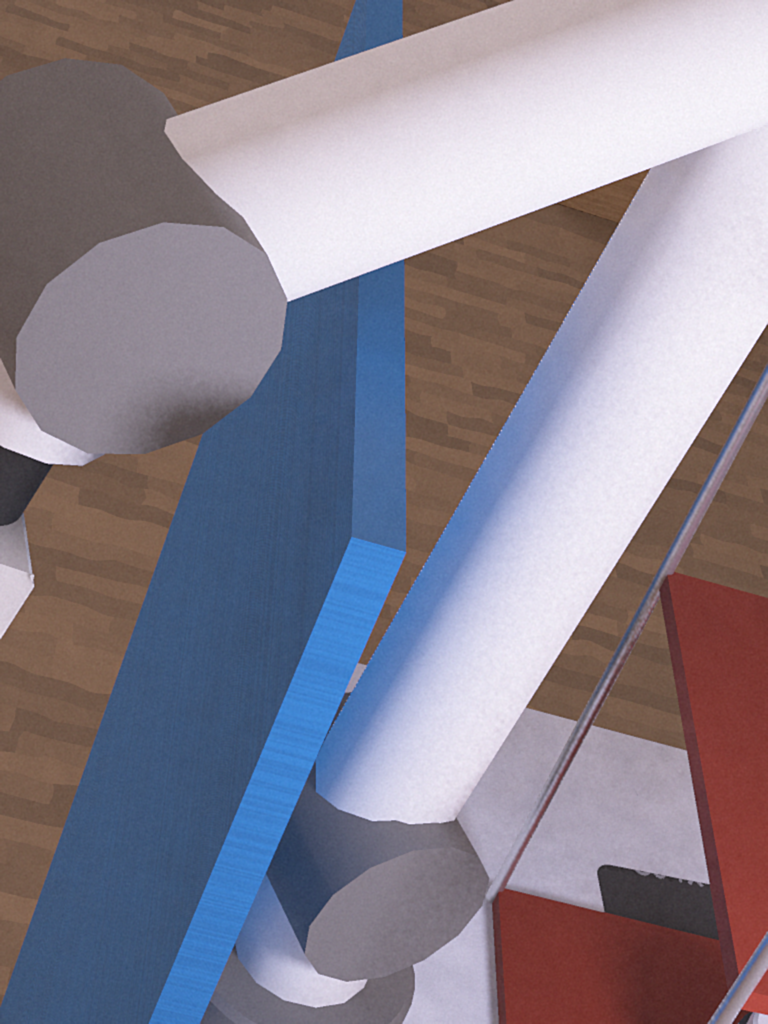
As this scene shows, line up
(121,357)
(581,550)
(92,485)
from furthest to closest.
1. (92,485)
2. (581,550)
3. (121,357)

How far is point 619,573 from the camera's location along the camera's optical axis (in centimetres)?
301.5

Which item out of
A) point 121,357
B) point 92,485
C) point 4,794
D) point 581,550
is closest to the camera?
point 121,357

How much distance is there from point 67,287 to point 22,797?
1637mm

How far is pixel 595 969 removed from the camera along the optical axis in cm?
126.1

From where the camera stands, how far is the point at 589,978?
125.4 cm

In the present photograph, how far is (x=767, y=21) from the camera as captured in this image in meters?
0.812

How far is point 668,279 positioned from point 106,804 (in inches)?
22.05

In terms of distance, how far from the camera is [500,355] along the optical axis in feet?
11.136

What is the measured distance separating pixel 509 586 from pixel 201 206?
306 millimetres

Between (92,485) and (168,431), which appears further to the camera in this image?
(92,485)

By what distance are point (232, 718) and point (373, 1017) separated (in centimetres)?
32.0

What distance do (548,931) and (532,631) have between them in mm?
342

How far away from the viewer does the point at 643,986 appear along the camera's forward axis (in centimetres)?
126.4

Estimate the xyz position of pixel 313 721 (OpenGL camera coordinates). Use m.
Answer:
(-0.026, -0.077, -0.785)

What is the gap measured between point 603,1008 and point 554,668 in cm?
155.5

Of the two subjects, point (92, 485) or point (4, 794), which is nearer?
point (4, 794)

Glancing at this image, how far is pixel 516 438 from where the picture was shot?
38.02 inches

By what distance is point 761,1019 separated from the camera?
1.124 meters

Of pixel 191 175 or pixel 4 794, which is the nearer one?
pixel 191 175

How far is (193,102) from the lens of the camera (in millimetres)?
3738

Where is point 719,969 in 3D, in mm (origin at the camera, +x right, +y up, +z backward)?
(205, -280, -1297)

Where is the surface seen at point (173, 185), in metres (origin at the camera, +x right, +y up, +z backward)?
(-0.074, 0.114, -0.742)
